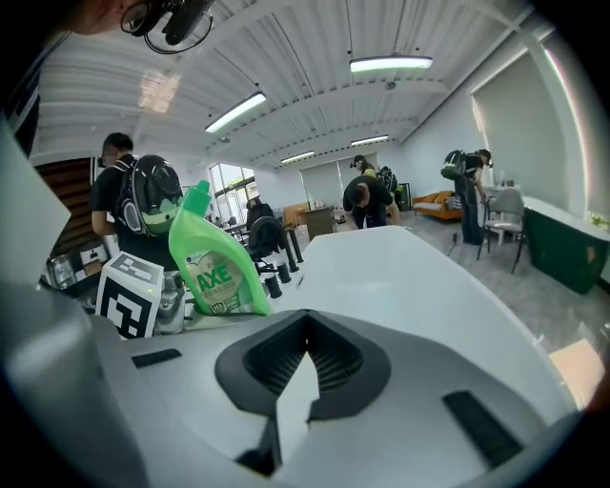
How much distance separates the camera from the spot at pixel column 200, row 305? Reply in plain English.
Depth: 14 centimetres.
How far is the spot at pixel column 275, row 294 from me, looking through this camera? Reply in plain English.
Roughly 49 centimetres from the viewpoint.
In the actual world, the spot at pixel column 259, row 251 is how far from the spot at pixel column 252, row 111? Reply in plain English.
Around 250 centimetres.
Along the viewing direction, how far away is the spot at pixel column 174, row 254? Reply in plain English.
Around 13 centimetres.
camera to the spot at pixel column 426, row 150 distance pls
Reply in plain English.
281 centimetres.
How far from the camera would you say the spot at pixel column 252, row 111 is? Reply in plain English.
Roughly 195 centimetres from the viewpoint.
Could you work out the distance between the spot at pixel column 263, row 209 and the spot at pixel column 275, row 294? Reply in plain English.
The distance is about 147 centimetres.
